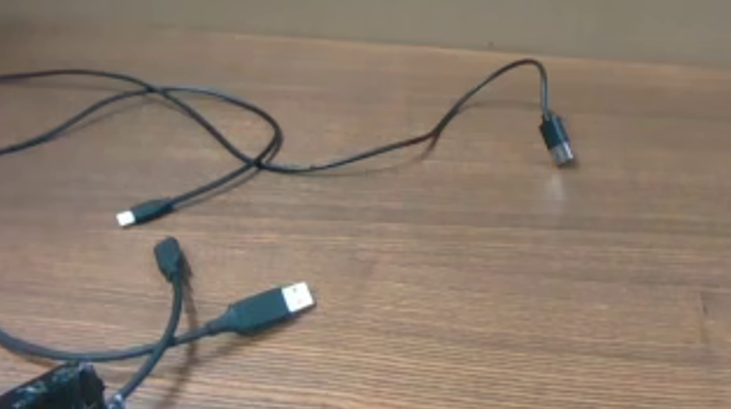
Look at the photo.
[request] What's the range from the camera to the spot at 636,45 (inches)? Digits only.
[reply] 22.8
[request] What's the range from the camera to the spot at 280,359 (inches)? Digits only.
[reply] 13.4
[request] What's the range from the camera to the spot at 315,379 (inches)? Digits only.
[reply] 13.0
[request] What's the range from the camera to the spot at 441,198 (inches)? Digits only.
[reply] 17.2
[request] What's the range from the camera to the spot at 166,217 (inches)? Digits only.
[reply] 17.1
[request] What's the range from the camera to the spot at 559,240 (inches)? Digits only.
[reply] 15.8
